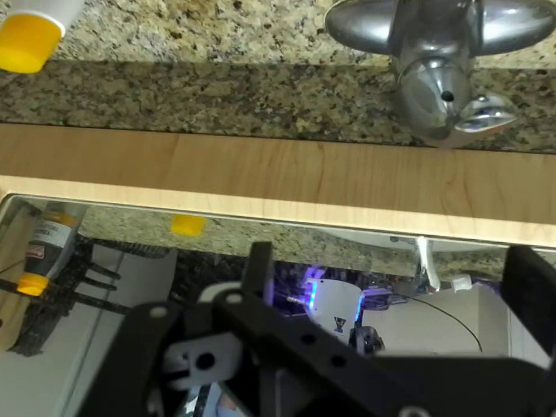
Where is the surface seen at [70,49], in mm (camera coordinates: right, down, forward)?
(-195, -151, 421)

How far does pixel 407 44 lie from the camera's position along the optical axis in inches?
10.54

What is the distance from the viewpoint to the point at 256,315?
10.8cm

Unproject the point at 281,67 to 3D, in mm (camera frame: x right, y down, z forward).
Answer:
(4, -124, 374)

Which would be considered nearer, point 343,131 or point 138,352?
point 138,352

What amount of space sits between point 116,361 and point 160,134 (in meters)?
0.298

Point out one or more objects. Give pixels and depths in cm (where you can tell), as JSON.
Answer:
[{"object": "faucet", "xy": [434, 64], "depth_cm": 25.2}, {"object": "wood-framed mirror", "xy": [313, 174]}]

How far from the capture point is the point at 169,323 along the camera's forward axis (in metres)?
0.105

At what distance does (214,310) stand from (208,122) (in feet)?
0.893

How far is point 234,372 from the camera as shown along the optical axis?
0.117 meters

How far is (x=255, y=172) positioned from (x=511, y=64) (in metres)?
0.216

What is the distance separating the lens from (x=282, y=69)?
14.66 inches

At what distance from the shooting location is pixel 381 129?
323 mm

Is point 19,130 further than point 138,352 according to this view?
Yes

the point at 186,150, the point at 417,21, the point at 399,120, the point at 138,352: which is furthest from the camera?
the point at 186,150

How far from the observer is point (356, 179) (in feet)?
1.010

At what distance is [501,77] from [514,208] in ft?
0.375

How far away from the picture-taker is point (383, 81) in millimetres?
343
